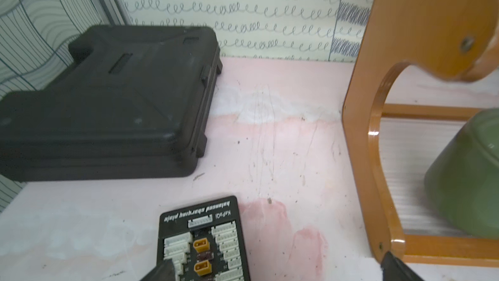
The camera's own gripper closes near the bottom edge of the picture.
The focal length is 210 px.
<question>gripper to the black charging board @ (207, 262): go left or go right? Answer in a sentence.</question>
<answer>To grasp the black charging board @ (207, 262), the jaws have to slide left.</answer>
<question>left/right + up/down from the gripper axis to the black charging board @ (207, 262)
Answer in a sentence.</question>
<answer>The in-plane displacement from the gripper axis to the black charging board @ (207, 262) amounts to 2.1 inches left and 2.1 inches down.</answer>
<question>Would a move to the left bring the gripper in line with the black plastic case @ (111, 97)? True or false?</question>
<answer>true</answer>
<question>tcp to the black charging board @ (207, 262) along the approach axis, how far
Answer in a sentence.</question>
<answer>The axial distance from the jaws to the black charging board @ (207, 262) is 1.8 inches.</answer>
